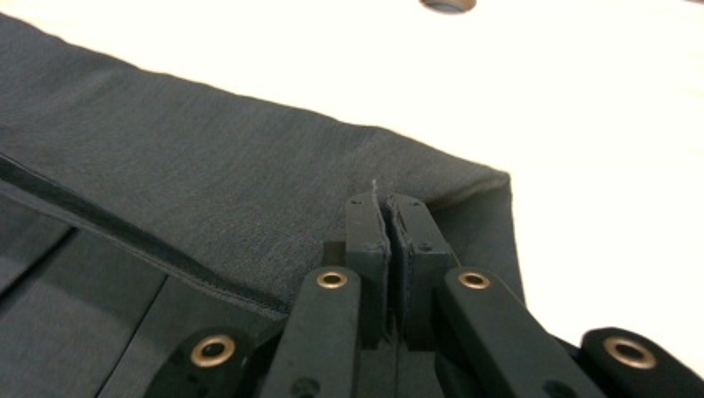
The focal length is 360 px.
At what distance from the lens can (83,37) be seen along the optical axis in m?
0.265

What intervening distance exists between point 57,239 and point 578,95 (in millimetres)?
318

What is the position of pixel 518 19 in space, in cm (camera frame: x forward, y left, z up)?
(29.0, -13.6, 14.7)

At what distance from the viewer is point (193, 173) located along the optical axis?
0.177 m

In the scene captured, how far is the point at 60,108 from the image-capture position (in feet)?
0.660

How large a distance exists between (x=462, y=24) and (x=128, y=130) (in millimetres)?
249

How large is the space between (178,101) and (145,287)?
11.0 centimetres

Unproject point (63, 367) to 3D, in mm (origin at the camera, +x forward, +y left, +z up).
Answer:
(132, 106, -62)

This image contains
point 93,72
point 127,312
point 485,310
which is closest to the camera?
point 485,310

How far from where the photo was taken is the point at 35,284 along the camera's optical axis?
0.531ft

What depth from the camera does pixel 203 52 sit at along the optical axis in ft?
0.851

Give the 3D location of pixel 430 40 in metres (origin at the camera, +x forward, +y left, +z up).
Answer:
(0.272, -0.061, 0.121)

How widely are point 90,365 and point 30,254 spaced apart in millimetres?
73

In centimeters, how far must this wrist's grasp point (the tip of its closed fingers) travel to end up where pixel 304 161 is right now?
8.0

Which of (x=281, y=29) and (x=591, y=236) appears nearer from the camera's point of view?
(x=591, y=236)

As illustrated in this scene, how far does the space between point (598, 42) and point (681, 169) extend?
0.399 ft

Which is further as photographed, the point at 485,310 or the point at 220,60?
the point at 220,60

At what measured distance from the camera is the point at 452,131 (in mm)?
225

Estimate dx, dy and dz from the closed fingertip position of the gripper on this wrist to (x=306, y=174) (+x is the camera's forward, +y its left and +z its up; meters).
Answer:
(0.063, 0.030, 0.020)

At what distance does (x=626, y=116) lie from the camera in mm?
235

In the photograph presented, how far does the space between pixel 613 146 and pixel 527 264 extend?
0.107 metres

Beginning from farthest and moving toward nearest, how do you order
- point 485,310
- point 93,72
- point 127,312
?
point 93,72, point 127,312, point 485,310

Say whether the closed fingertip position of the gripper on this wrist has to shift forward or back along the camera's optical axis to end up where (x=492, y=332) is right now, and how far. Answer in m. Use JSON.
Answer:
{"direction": "back", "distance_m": 0.055}

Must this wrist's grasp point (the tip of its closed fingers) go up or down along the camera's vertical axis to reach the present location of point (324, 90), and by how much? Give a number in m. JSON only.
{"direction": "up", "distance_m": 0.082}

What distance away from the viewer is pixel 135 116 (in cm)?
20.2

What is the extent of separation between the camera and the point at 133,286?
0.160 metres

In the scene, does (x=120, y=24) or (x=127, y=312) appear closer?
(x=127, y=312)
